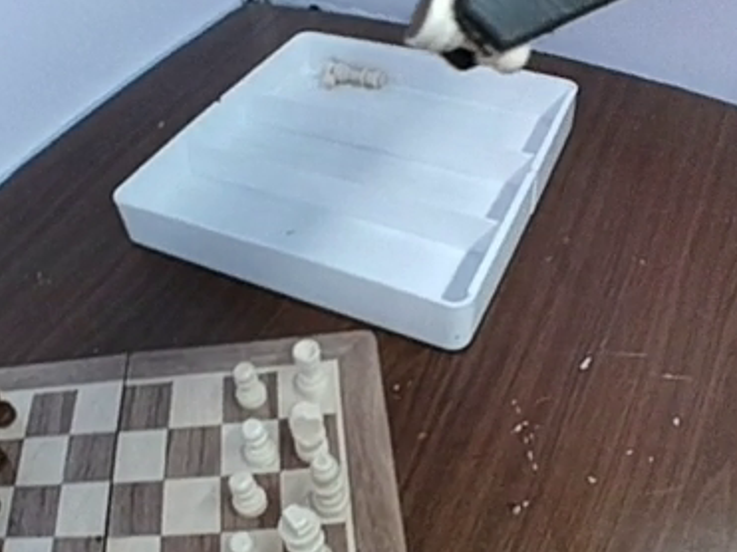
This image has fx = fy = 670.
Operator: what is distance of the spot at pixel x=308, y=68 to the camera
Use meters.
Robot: 0.613 meters
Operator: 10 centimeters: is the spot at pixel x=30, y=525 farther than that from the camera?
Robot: yes
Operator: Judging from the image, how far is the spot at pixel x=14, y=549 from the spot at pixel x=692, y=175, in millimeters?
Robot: 536 millimeters
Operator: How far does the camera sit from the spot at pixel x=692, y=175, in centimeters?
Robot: 49.8 centimeters
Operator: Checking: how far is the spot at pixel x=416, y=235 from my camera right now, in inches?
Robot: 18.0 inches
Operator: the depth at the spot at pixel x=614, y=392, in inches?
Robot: 14.3 inches
